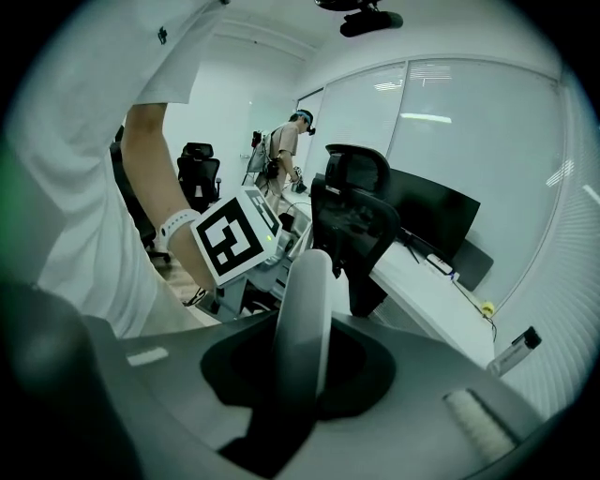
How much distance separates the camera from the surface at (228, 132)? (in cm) 206.0 centimeters
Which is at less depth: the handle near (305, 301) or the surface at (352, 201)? the handle near (305, 301)
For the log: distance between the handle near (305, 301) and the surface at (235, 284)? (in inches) 2.4 inches
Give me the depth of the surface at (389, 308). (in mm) 1049 millimeters
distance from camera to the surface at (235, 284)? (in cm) 11.1 centimeters
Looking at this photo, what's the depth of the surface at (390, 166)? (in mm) 989 millimeters
